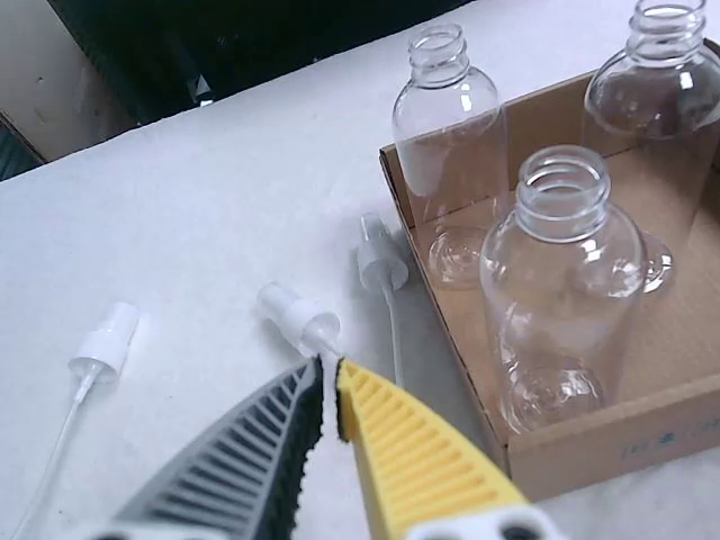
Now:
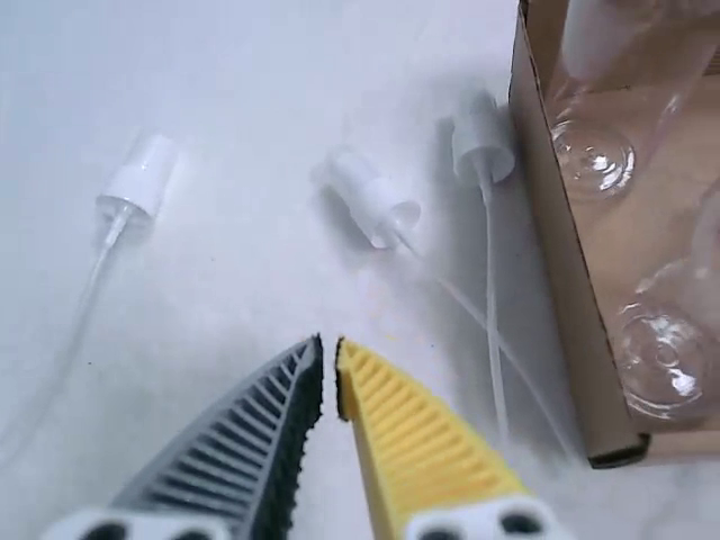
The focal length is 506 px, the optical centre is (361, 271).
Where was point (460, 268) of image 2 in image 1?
[379, 361]
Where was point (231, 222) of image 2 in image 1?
[185, 363]
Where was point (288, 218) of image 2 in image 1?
[234, 350]
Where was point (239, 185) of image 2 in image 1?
[191, 331]
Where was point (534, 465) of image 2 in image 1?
hidden
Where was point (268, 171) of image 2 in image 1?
[215, 316]
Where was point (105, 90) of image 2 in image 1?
[77, 278]
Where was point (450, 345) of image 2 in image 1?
hidden
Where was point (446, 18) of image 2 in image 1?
[346, 177]
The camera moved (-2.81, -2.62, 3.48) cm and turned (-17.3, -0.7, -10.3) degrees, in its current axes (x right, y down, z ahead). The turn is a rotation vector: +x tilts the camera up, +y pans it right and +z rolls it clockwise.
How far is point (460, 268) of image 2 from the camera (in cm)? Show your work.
In image 1: (379, 361)
Lens distortion: small
Without the rotation = (379, 361) rotated by (17.3, 0.7, 10.3) degrees = (382, 210)
Disparity in x = 382 − 460 = -78 px
Pixels from centre = 382 − 361 = 21 px
Depth = (focal length × move right − pixels from centre × move ahead) / disparity = (506 × (-2.81) − 21 × 3.48) / (-78) = (-1421.86 − 73.08) / (-78) = -1494.94 / (-78) = 19.2 cm
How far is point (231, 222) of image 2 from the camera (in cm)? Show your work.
In image 1: (185, 363)
Lens distortion: small
Without the rotation = (185, 363) rotated by (17.3, 0.7, 10.3) degrees = (192, 177)
Disparity in y = 177 − 222 = -45 px
Pixels from centre = 177 − 271 = -94 px
Depth = (focal length × move down − pixels from centre × move ahead) / disparity = (506 × (-2.62) − (-94) × 3.48) / (-45) = (-1325.72 − (-327.12)) / (-45) = -998.6 / (-45) = 22.2 cm
